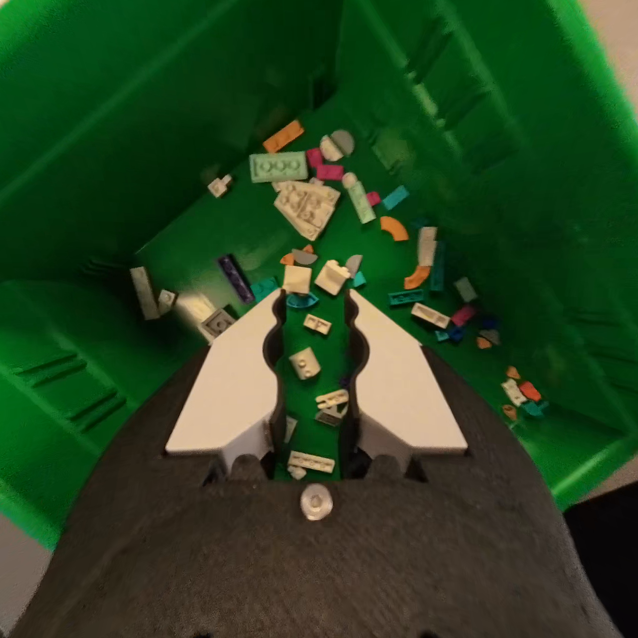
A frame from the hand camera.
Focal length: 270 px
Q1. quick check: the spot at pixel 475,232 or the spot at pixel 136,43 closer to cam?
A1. The spot at pixel 136,43.

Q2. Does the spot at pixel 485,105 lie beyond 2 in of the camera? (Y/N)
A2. Y.

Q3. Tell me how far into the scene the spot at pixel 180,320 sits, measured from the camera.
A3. 6.6 in.

